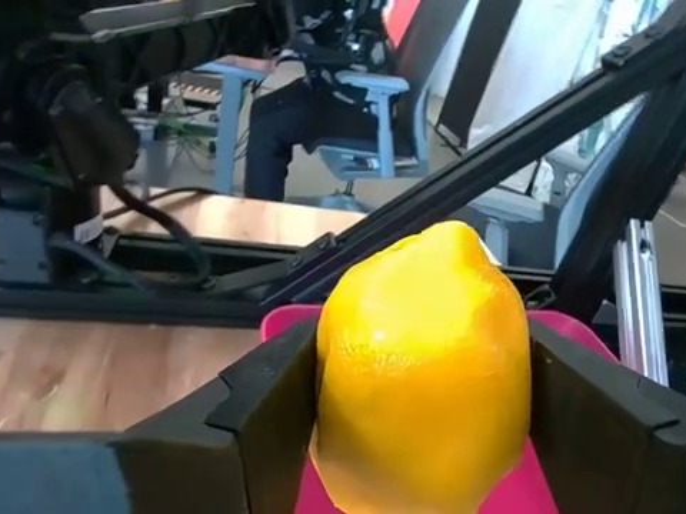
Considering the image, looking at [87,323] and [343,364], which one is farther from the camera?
[87,323]

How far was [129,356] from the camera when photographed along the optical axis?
26.4cm

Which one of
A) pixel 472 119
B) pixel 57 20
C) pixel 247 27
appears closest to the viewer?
pixel 57 20

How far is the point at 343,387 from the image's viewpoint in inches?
3.31

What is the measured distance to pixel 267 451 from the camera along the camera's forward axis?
69 millimetres

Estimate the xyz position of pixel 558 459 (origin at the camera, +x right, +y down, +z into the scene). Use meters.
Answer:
(0.039, 0.037, 0.080)

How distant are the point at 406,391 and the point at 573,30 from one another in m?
3.134

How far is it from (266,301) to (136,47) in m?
0.166

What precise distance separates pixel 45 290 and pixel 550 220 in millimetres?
1038

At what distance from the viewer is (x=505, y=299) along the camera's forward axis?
8.7cm

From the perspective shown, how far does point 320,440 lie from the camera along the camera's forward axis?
9.3cm

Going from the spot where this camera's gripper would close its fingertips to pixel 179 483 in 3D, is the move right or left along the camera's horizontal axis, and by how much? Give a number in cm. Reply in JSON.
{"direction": "left", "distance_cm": 3.4}

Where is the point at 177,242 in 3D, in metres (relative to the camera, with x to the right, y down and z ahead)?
(-0.113, -0.010, 0.329)

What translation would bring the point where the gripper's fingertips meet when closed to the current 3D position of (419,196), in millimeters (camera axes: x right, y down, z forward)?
(27, -56, 167)

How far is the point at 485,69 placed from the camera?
10.992ft

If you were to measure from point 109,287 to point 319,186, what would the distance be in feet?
6.308

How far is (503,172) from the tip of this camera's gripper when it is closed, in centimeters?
18.7

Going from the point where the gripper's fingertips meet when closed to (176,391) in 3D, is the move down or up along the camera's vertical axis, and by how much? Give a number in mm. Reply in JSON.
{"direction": "down", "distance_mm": 51}

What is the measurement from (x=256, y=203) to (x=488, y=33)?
134.49 inches

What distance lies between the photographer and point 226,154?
1.375 metres

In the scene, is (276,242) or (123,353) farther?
(276,242)

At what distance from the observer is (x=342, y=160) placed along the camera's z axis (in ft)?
5.899

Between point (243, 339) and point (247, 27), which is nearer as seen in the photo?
point (243, 339)

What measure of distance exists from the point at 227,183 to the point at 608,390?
1445mm

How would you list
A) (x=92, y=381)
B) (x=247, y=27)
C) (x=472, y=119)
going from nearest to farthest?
(x=92, y=381), (x=247, y=27), (x=472, y=119)

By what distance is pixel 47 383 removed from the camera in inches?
9.45

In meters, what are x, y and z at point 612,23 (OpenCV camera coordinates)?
(1.409, -1.224, 2.307)
